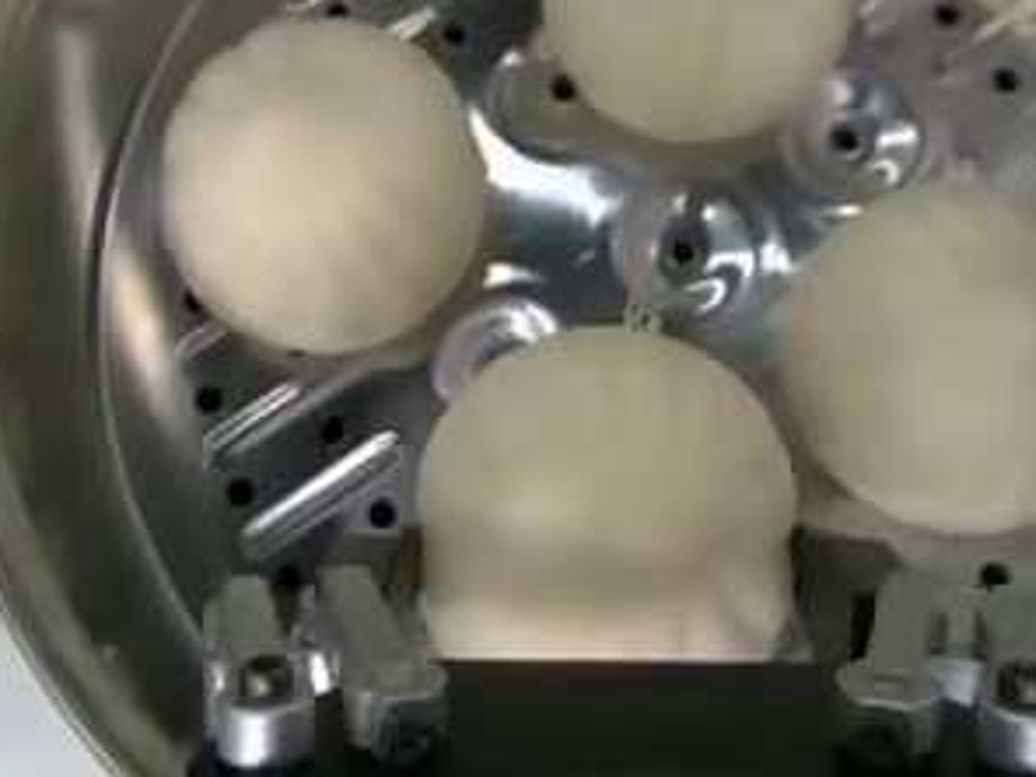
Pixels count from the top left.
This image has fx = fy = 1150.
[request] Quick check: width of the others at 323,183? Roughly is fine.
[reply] 7 cm
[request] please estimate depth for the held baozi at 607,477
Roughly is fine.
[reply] 23 cm
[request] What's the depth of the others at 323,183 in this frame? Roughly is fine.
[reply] 24 cm
